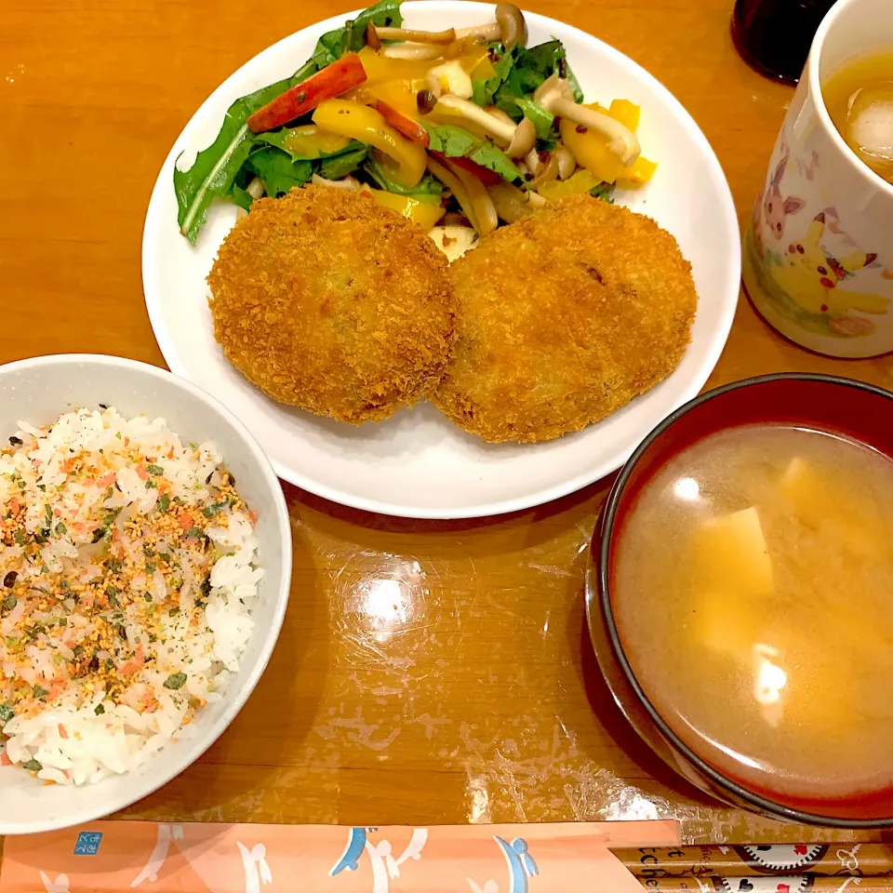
The shimeji mushroom seen at (587, 118) lies at a distance from the green salad leaf seen at (224, 157) of about 126 millimeters.
The real width of the fried croquette seen at (564, 320) is roughly 70 millimeters.
A ruler laid along the shimeji mushroom seen at (587, 118) would read about 42 millimeters.
The segment joining the yellow bell pepper slice seen at (373, 136) and the fried croquette seen at (564, 320) has a length of 94 millimeters.
